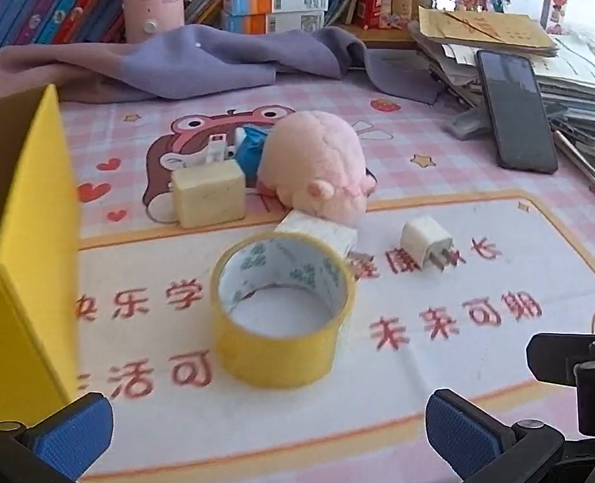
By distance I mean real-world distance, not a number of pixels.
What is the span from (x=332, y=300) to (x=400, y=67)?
48.6 centimetres

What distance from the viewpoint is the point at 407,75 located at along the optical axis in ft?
2.095

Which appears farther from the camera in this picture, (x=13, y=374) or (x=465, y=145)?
(x=465, y=145)

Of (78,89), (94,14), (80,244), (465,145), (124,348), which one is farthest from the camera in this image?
(94,14)

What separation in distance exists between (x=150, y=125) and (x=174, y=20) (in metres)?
0.196

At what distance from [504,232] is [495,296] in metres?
0.086

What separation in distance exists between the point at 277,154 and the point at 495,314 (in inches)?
7.87

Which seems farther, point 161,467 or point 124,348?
point 124,348

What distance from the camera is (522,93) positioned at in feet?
1.661

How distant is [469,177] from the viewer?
460 millimetres

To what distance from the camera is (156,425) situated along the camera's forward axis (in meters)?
0.241

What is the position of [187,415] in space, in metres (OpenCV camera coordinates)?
(-0.059, 0.094, 0.247)

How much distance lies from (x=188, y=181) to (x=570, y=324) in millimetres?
301

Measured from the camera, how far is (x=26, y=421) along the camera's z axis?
0.718ft

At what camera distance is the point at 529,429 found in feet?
0.294

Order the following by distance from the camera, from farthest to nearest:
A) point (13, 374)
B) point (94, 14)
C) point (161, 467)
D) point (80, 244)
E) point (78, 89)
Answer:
point (94, 14) → point (78, 89) → point (80, 244) → point (161, 467) → point (13, 374)

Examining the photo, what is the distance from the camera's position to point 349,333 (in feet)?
0.980

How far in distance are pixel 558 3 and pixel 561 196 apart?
453 mm

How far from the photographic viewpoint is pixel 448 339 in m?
0.298

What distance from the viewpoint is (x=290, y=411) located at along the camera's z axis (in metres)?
0.253

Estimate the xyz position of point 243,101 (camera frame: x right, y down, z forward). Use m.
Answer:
(-0.063, -0.169, 0.568)

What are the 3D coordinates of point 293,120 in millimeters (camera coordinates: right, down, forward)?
(-3, -94, 369)
